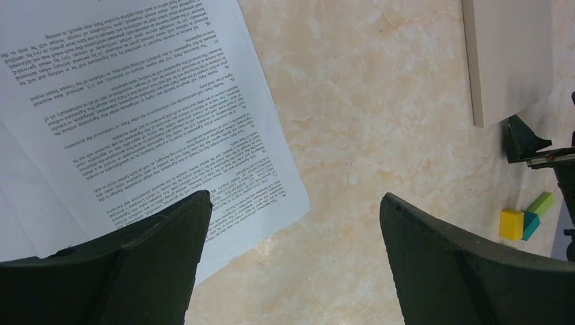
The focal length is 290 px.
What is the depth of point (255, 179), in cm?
32.2
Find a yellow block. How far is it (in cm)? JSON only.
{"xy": [512, 217], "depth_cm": 52.1}
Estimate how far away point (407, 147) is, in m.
0.414
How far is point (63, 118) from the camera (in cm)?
24.2
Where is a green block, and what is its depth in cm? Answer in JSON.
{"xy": [544, 202], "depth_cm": 56.9}
